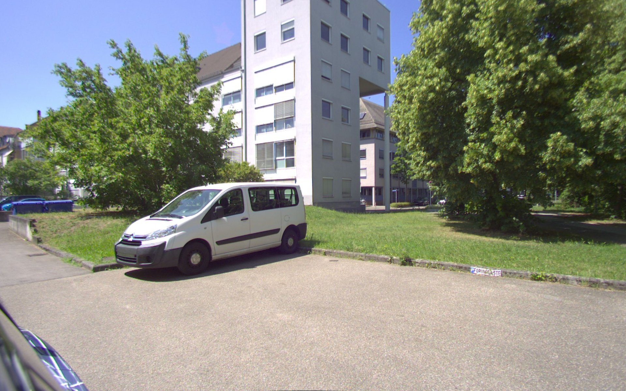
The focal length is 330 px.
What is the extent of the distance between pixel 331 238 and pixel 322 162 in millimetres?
17074

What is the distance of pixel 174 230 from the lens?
6132 mm

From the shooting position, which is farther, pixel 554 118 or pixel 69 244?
pixel 554 118

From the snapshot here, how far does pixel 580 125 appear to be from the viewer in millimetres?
9379

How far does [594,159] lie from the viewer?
32.5 ft

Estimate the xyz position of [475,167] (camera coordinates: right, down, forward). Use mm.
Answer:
(5370, -841, 10421)

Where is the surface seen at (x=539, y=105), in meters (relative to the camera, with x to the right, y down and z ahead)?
(7.30, -2.74, 10.28)

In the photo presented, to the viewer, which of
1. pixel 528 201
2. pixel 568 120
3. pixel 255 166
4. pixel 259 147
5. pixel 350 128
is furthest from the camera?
pixel 259 147

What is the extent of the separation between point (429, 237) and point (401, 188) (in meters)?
51.9

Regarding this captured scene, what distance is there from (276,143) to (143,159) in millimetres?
12937

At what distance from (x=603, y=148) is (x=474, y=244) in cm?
646

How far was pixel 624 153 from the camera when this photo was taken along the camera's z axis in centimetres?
1035

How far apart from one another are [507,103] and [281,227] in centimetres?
775

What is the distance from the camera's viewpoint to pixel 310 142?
2483 centimetres

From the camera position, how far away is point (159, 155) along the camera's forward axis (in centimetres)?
1324

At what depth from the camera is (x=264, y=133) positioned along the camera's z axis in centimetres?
2773

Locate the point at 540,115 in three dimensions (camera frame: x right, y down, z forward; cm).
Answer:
(689, -228, 965)

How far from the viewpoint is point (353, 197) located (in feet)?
95.4

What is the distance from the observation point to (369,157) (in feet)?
170

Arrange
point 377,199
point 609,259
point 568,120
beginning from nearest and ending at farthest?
point 609,259 < point 568,120 < point 377,199

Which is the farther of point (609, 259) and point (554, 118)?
point (554, 118)

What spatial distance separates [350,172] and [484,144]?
18.7 metres

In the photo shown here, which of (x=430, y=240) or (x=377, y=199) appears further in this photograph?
(x=377, y=199)
